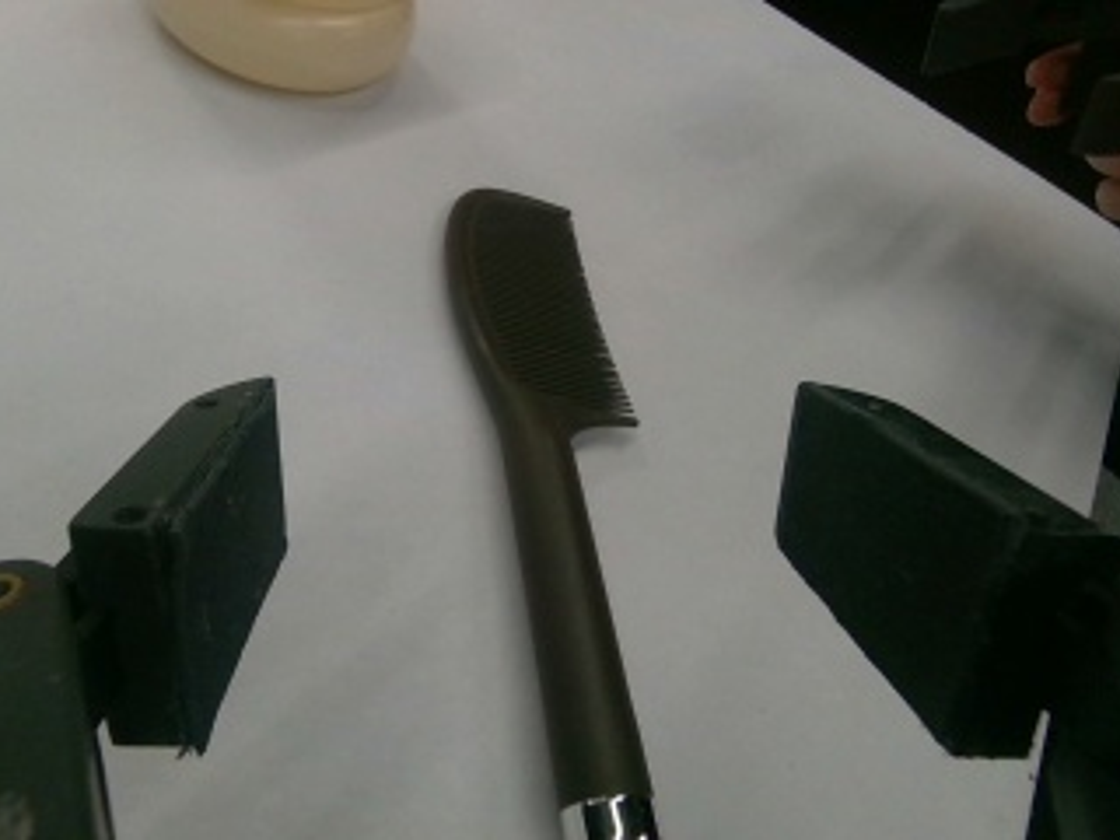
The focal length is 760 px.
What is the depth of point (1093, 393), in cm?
33.1
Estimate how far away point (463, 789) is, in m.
0.158
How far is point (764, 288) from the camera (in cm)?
30.2
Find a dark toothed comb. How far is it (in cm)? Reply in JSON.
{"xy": [523, 306], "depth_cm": 24.1}
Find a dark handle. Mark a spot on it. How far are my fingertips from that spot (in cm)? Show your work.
Where the fingertips would meet: at (523, 433), depth ≈ 11.2 cm
Dark handle: at (596, 750), depth ≈ 15.0 cm
Ahead = object depth − fingertip depth = 15.0 − 11.2 = 3.8 cm
Right of the fingertips ≈ 1.8 cm
Down from the fingertips ≈ 6.3 cm
Total distance = √(ahead² + right² + down²) = √(3.8² + 1.8² + 6.3²) = 7.6 cm
